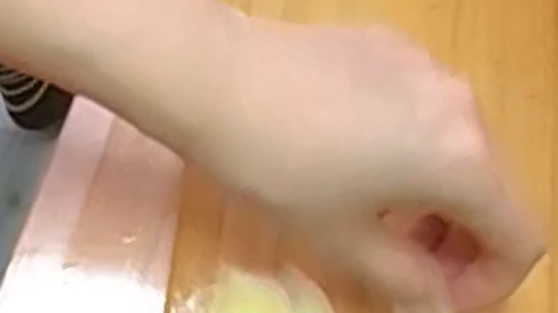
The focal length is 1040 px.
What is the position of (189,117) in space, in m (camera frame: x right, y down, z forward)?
(-0.024, -0.010, 0.274)

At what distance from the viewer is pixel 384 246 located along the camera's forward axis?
0.32 m

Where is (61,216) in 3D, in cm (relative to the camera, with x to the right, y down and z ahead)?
(-8.2, 2.3, 38.8)

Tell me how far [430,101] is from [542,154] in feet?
0.41

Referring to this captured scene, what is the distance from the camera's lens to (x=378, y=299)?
0.38 meters

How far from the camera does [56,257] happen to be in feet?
1.26

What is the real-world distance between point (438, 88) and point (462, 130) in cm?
1.5

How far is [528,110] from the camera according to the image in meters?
0.41

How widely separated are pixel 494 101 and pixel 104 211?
0.15 metres

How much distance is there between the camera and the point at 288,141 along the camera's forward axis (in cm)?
28.3

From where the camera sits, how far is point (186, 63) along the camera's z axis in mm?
266

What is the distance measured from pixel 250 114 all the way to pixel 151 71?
3.1cm

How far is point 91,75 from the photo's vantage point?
0.26m

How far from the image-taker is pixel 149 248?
0.39 metres

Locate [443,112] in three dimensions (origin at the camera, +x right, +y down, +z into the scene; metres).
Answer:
(0.045, -0.012, 0.292)

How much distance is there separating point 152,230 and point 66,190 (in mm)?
37

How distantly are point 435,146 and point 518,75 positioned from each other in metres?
0.14

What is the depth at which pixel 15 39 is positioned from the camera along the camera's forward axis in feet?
0.83
